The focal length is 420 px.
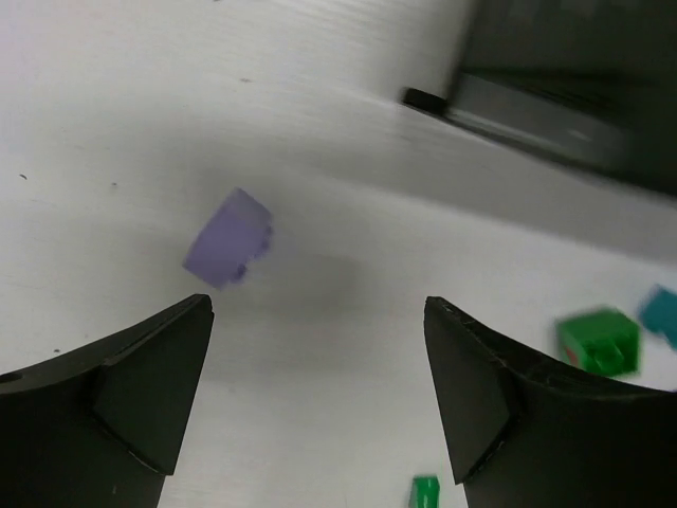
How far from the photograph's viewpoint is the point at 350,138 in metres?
0.176

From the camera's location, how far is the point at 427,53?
0.164 meters

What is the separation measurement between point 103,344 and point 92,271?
0.388 feet

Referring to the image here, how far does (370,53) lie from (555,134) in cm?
8.1

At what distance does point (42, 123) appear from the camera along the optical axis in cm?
16.7

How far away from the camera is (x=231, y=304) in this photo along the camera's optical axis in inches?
8.22

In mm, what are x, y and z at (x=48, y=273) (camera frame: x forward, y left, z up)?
(196, 135, -7)

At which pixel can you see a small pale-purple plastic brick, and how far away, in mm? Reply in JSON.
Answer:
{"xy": [229, 253], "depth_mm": 168}

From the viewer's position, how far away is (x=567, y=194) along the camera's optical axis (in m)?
0.193

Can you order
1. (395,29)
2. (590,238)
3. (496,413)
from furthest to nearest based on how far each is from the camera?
1. (590,238)
2. (395,29)
3. (496,413)

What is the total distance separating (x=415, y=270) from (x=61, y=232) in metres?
0.166

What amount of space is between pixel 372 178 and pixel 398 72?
0.044m

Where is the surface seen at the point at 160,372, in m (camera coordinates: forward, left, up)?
(0.106, 0.044, -0.029)

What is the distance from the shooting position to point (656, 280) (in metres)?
0.216

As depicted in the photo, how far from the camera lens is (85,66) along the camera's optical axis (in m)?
0.159

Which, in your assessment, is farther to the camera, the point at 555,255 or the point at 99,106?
the point at 555,255

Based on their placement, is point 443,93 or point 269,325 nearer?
point 443,93

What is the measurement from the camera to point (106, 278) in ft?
0.652
